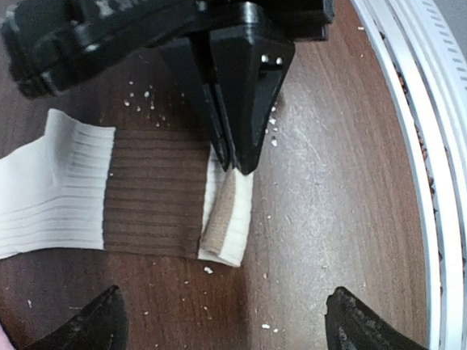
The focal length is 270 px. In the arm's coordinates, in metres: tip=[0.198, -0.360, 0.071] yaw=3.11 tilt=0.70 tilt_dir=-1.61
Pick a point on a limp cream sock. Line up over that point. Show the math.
Limp cream sock: at (34, 200)
Where the gripper would land: (226, 281)
Offset right in the picture ≈ -0.133 m
Offset up in the picture ≈ 0.044 m
Picture right, in the arm's axes = (cos(yaw), sin(yaw)) = (cos(3.11), sin(3.11)) = (-1.000, 0.032)
Picture up, in the arm's axes = (-sin(yaw), cos(yaw)) = (-0.032, -1.000)
Move = offset right × picture right + offset up × picture up = -0.133 × (-1.000, 0.032) + 0.044 × (-0.032, -1.000) = (0.132, -0.048) m
Goal = tip + move = (0.198, -0.360) + (0.132, -0.048) = (0.330, -0.408) m
Distance to move = √(0.132² + (-0.048)²) = 0.140 m
Lined up already (within 0.02 m)? 0.140 ≥ 0.02, so no
